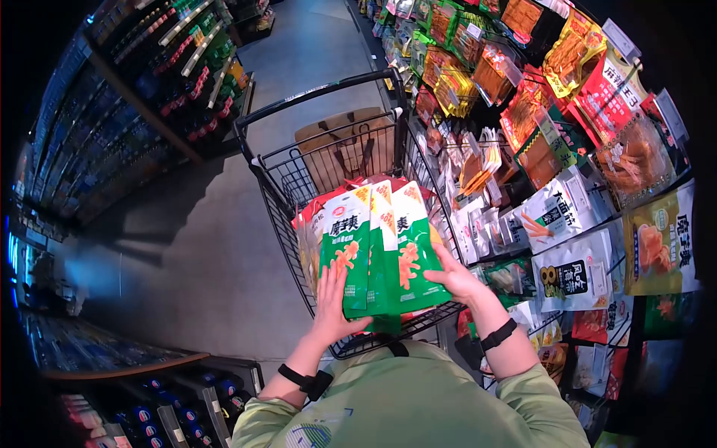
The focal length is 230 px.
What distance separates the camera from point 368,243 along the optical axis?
44.5 cm

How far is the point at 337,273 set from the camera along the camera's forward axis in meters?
0.449

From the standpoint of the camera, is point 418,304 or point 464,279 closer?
point 464,279

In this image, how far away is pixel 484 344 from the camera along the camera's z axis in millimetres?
322

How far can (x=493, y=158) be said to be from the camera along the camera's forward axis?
0.719 m

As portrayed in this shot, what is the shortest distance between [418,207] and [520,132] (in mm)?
560

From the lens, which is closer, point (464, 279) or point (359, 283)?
point (464, 279)

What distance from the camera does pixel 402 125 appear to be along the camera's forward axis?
24.74 inches

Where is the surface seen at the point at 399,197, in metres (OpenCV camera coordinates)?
(0.085, -0.065, 0.494)

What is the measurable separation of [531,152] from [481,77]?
1.263 feet

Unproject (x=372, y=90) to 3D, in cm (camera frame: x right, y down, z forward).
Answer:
(11.7, -131.0, 192.3)

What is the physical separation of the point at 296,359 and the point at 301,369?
22 millimetres

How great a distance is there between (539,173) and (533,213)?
19.1cm

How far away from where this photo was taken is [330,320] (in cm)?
40.4

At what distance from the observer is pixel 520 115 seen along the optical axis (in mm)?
591

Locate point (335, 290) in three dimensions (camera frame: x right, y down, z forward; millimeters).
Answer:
(-47, 120, 429)

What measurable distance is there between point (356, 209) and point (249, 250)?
4.713 feet

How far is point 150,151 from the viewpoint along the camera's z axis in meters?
1.509

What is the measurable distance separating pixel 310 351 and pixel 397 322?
178 millimetres

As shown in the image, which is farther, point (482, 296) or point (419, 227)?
point (419, 227)

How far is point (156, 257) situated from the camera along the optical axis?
5.214ft
